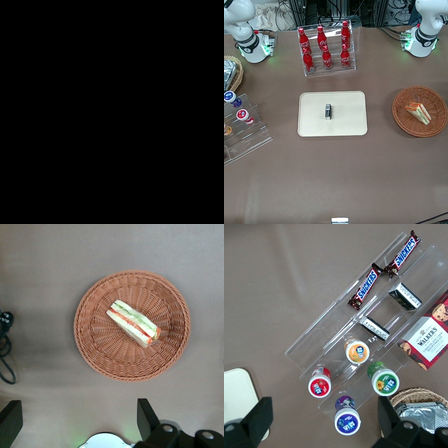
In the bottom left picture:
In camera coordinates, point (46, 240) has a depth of 481 mm.
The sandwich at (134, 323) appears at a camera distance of 454 mm.
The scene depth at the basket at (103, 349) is 559 mm.
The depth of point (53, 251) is 489 mm.
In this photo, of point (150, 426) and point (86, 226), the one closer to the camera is point (150, 426).
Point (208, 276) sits 512 mm from the camera.
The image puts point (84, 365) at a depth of 592 mm.
